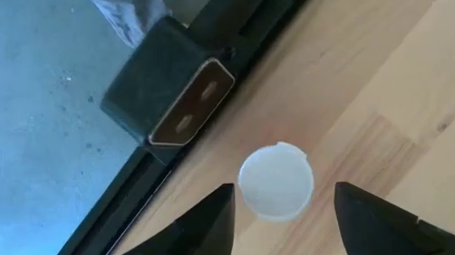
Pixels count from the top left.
Question: Suppose the robot is aiming for the pink bottle located at x=276, y=181 but is positioned above the dark block located at x=169, y=96 by mistake. To fix this, should it move left or right?
Answer: right

Question: Sweeping the pink bottle located at x=276, y=181 farther from the dark block located at x=169, y=96: fingers go on which side of the pink bottle located at x=276, y=181, left or right, in the camera view?
Answer: left

